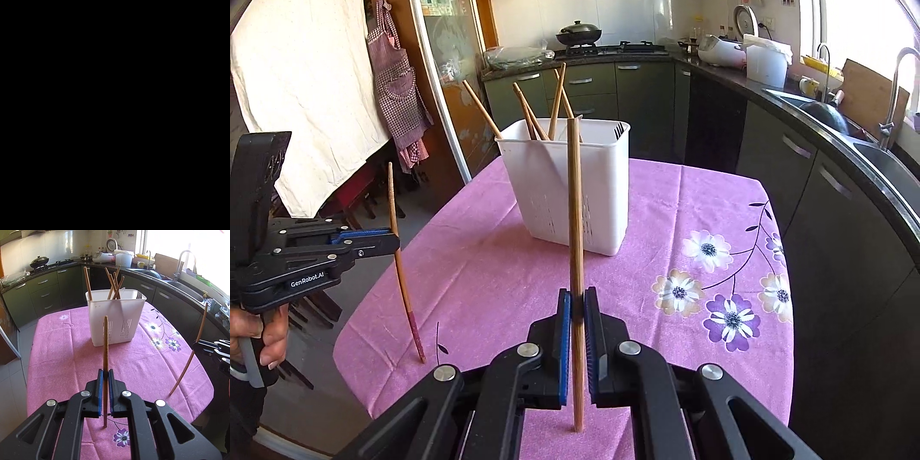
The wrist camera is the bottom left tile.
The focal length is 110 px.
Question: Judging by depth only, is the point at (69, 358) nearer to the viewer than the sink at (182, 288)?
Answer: Yes.

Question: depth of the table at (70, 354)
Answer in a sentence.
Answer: Looking through the camera, the table at (70, 354) is about 30.4 cm away.

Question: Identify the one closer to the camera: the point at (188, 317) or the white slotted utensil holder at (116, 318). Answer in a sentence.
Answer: Of the point at (188, 317) and the white slotted utensil holder at (116, 318), the one in front from the camera's view is the white slotted utensil holder at (116, 318).

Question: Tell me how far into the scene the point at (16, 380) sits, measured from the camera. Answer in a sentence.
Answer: The point at (16, 380) sits 79.6 cm from the camera.

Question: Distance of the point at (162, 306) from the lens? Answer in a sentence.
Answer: The point at (162, 306) sits 77.5 cm from the camera.

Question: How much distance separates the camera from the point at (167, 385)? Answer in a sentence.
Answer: Measured from the camera, the point at (167, 385) is 26.7 cm away.

